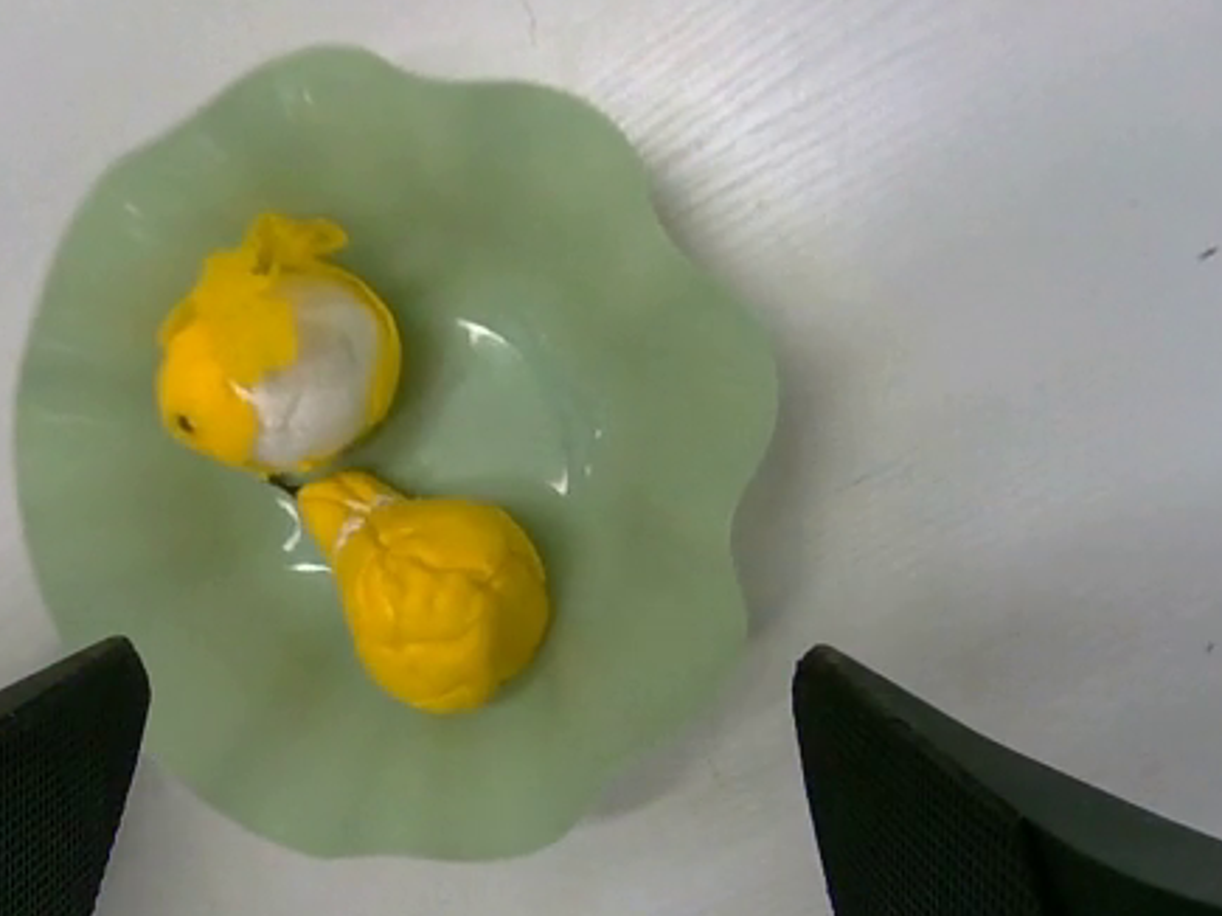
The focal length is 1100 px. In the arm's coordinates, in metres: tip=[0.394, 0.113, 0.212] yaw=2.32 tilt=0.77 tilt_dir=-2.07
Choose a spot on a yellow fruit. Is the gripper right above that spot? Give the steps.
Yellow fruit: at (439, 577)
Where the gripper would land: (667, 512)
Gap right in the image: about -0.061 m
Gap up in the image: about -0.018 m
Image right, in the arm's axes = (cos(yaw), sin(yaw)) = (cos(2.32), sin(2.32)) = (-0.681, 0.732)
Image up, in the arm's axes = (-sin(yaw), cos(yaw)) = (-0.732, -0.681)
Move = gap right * image right + gap up * image up = -0.061 * (-0.681, 0.732) + (-0.018) * (-0.732, -0.681) = (0.055, -0.032) m
Goal = tip + move = (0.394, 0.113) + (0.055, -0.032) = (0.449, 0.081) m
Length of the move = sqrt(0.055^2 + (-0.032)^2) = 0.064 m
Lined up (within 0.02 m)? 0.064 >= 0.02, so no
